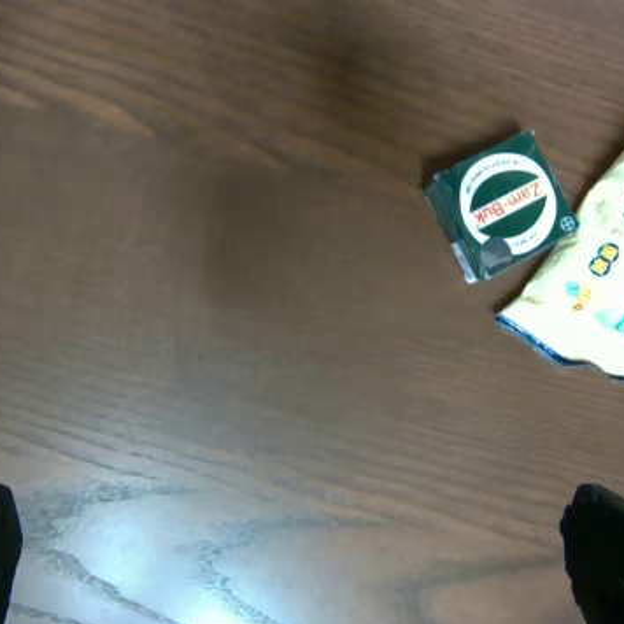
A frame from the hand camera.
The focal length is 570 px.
Q: After spinning the image a full circle, would the green pack lie left or right of centre?
A: Right
Q: In a selfie-style mirrored version of this photo, is the green pack on the left side?
A: Yes
